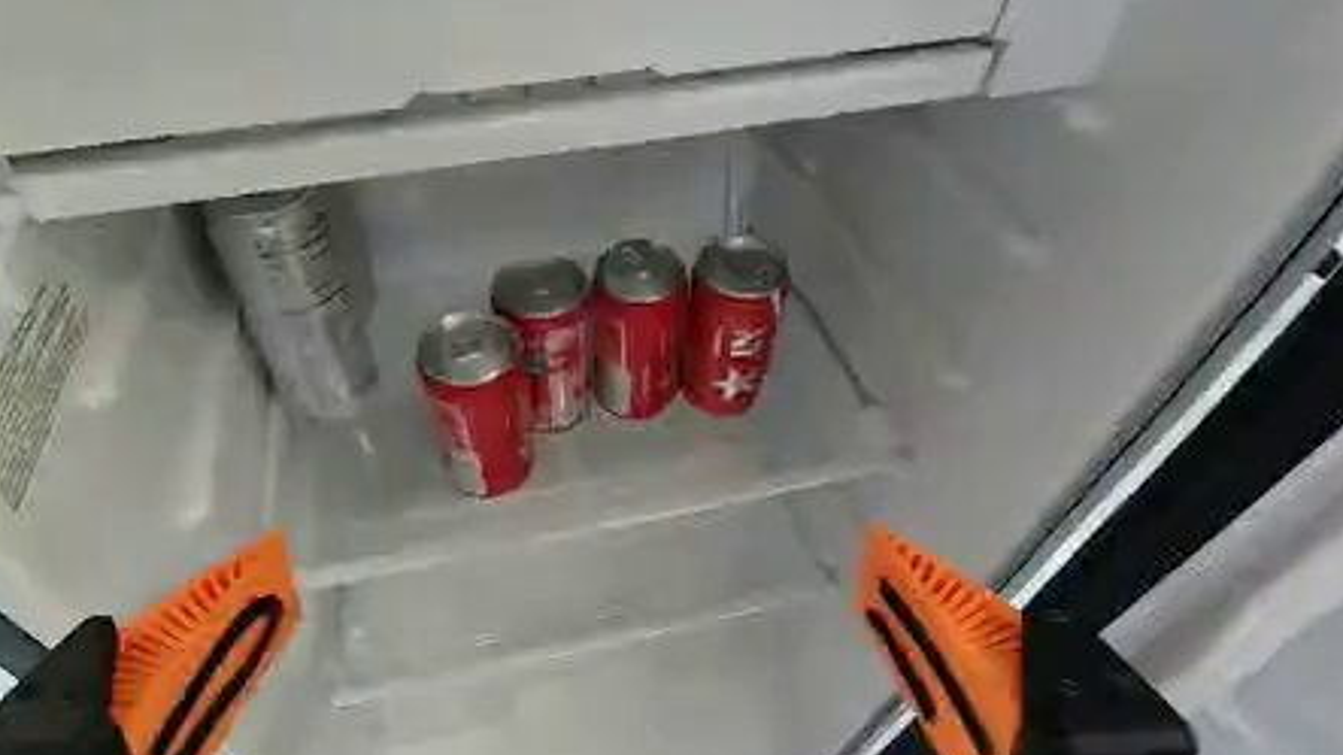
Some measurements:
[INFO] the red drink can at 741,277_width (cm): 4.9
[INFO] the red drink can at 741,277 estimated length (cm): 11.3
